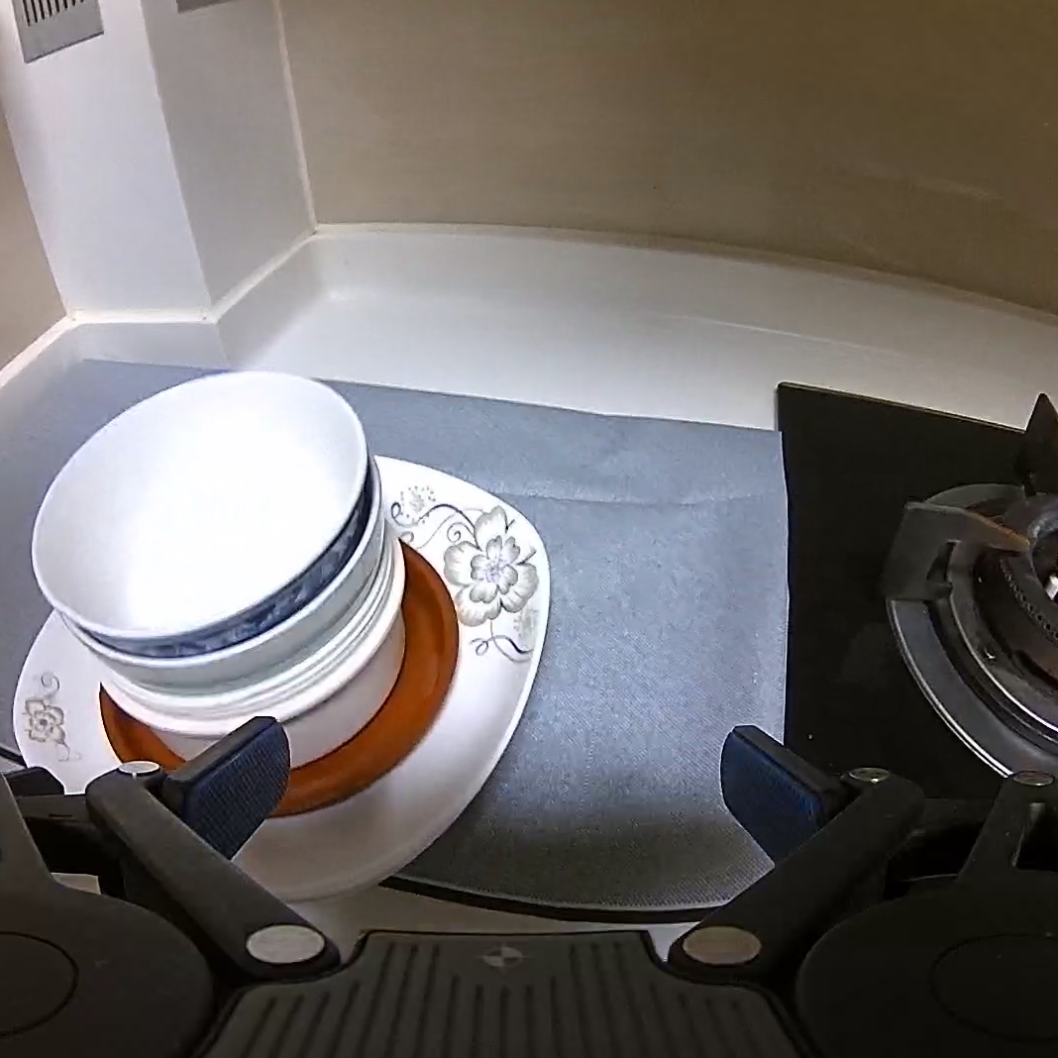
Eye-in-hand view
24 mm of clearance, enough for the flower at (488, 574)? Nope
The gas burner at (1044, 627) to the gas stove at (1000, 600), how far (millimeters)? 28 mm
